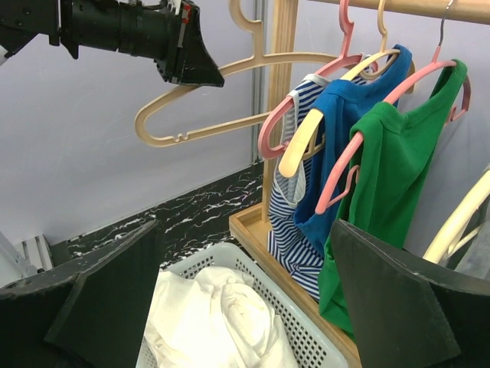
How far away from the fingertips is the white garment seen at (210, 321) in cm?
=> Roughly 40.3 cm.
In which lateral direction, left or right, does the striped cloth seen at (289, 247) sit relative to the gripper?
=> Right.
Would lining up on the white basket seen at (315, 352) mean heading right? (yes/no)
=> Yes.
How far to go forward till I'm level with the striped cloth seen at (289, 247) in cm?
=> Roughly 20.2 cm.
how much further forward from the fingertips to the white basket seen at (315, 352)
[cm]
=> Roughly 2.8 cm.
